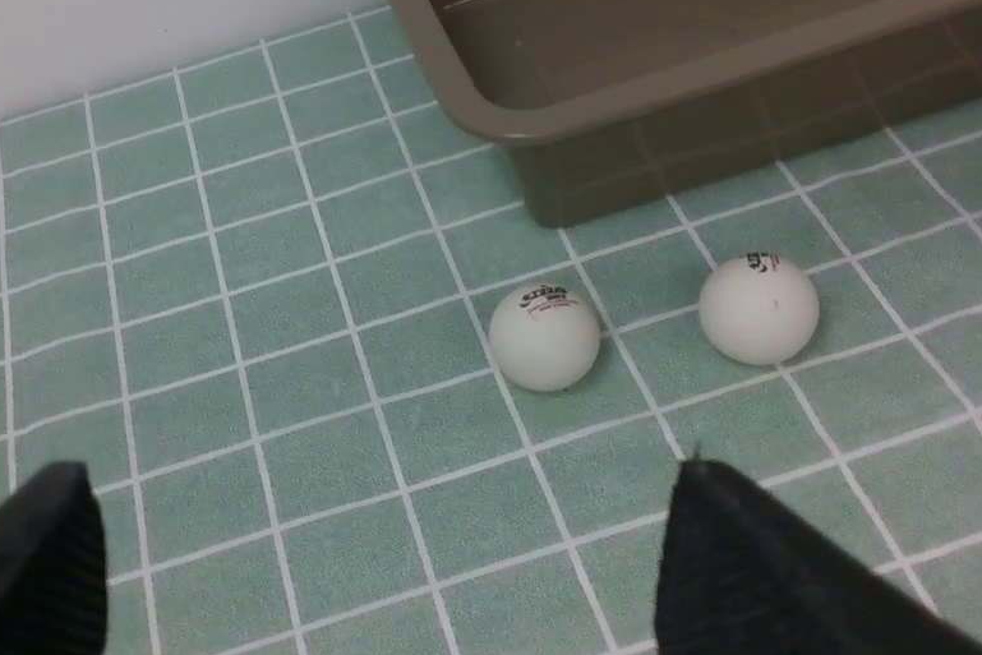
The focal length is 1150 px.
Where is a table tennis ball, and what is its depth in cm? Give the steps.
Position in the image: (756, 301)
Edge pixels: (705, 282), (811, 335)
Span in the image = sqrt((811 - 705)^2 + (335 - 282)^2) = 119 px
Physical span: about 4.0 cm
Depth = focal length * physical span / span in the image = 1150 * 4.0 / 119 = 38.7 cm
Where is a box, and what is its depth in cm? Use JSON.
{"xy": [665, 21], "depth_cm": 55.5}
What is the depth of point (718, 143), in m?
0.455
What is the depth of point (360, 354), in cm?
45.9
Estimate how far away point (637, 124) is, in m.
0.426
